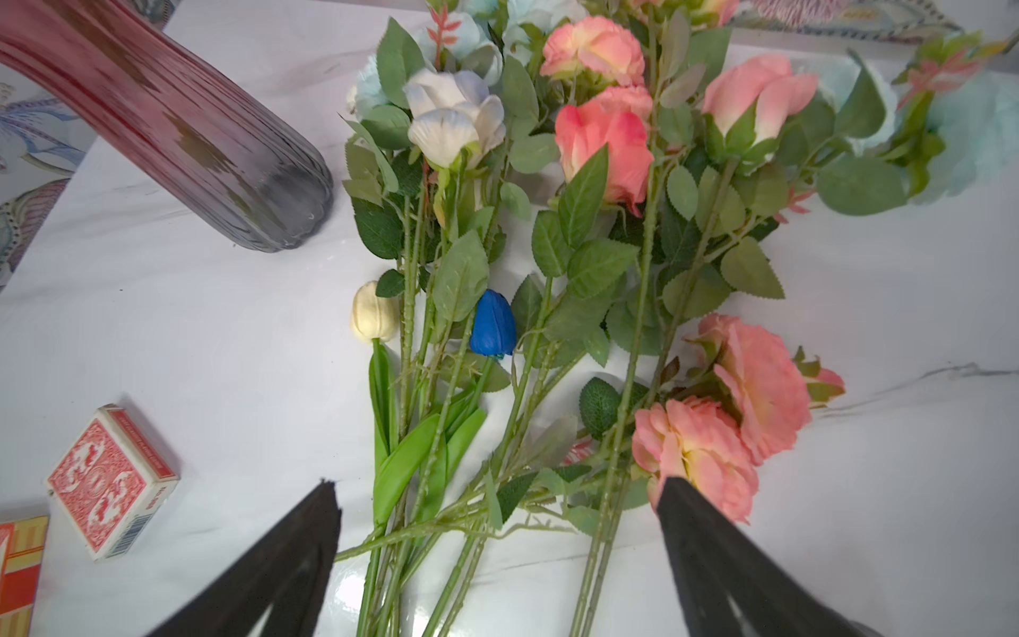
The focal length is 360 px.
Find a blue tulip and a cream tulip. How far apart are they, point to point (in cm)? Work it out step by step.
Blue tulip: pixel (493, 325), depth ≈ 24.2 cm
Cream tulip: pixel (374, 311), depth ≈ 26.1 cm
Offset in the image plane ≈ 8.8 cm
Depth offset = 26.1 − 24.2 = 1.9 cm
Total distance = √(offset in the image plane² + depth offset²) = √(8.8² + 1.9²) = 9.0 cm
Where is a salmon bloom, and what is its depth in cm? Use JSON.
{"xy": [694, 452], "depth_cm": 18.1}
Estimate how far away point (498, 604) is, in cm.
22.8
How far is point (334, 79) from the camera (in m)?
0.380
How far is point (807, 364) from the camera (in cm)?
21.2
